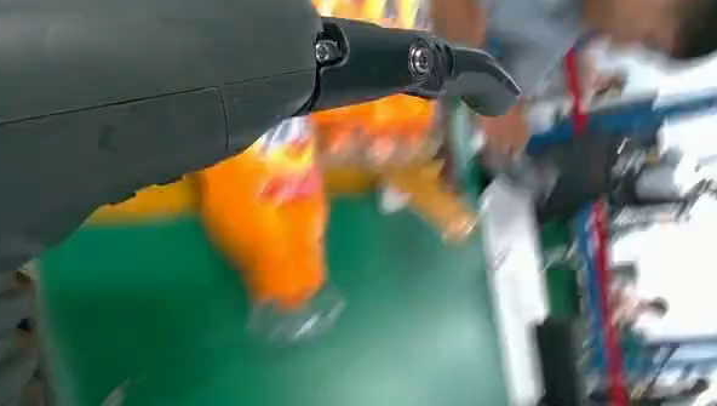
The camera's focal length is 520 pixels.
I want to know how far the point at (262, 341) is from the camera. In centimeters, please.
38.6
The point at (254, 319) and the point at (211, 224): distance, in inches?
3.3
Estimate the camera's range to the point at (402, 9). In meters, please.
0.534
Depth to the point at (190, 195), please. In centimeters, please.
35.3
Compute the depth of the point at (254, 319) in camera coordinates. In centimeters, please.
37.9
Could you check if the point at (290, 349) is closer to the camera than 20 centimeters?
no
